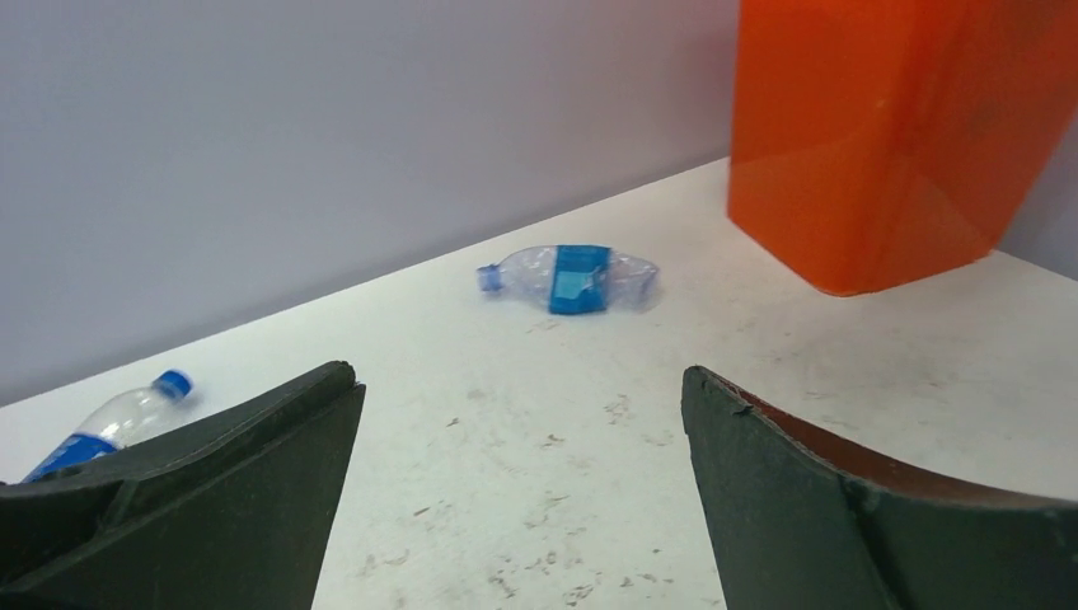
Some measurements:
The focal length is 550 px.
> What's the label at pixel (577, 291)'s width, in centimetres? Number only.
5.9
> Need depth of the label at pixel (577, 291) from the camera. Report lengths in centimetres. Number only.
61.3
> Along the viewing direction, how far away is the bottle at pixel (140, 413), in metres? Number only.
0.499
